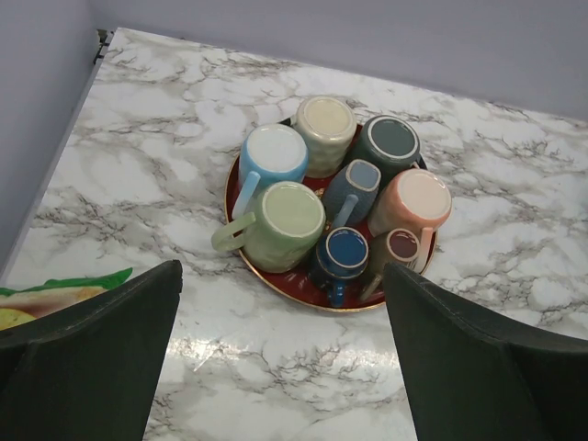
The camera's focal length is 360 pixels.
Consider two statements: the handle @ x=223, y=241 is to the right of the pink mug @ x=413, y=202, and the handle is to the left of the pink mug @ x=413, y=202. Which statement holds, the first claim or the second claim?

The second claim.

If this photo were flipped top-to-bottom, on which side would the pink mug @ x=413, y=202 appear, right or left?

Right.

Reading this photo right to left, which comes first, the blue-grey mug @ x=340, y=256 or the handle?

The blue-grey mug.

